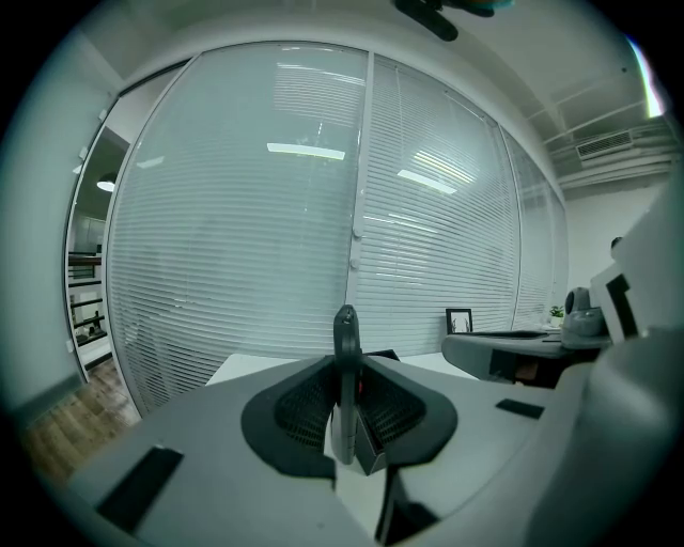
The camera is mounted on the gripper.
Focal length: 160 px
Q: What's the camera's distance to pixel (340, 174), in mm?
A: 501
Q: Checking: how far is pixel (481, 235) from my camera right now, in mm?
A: 643
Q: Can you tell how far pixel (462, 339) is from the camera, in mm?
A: 130
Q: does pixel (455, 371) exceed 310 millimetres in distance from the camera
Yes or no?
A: yes
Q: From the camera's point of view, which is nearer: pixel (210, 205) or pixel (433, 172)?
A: pixel (210, 205)
